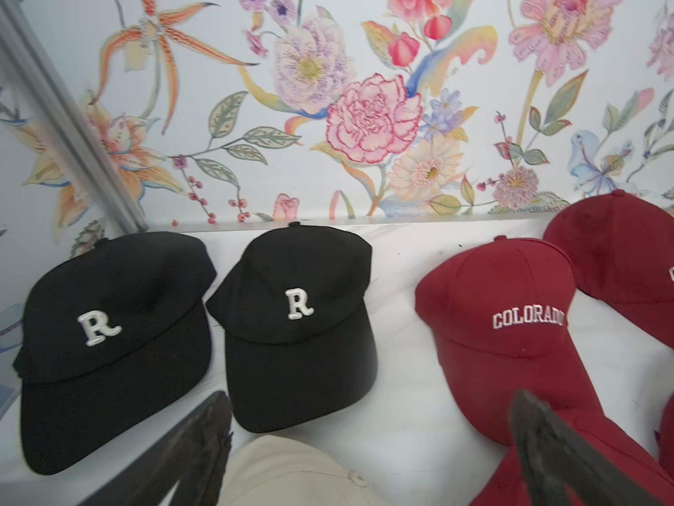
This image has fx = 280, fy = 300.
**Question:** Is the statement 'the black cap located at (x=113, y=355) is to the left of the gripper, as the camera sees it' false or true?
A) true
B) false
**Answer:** A

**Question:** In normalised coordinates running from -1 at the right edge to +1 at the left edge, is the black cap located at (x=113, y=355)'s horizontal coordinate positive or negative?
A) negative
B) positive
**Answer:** B

